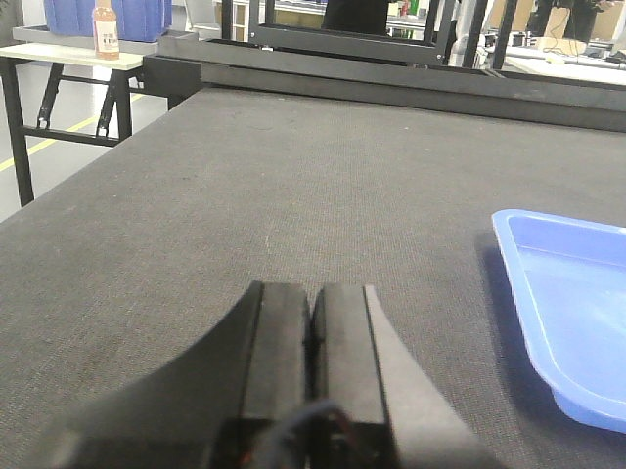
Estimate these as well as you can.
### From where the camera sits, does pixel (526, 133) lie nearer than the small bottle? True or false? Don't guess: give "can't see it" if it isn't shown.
True

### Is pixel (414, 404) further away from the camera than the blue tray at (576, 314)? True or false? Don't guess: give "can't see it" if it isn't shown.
False

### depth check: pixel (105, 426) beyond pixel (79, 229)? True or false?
False

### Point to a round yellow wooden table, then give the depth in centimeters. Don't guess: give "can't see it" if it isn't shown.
can't see it

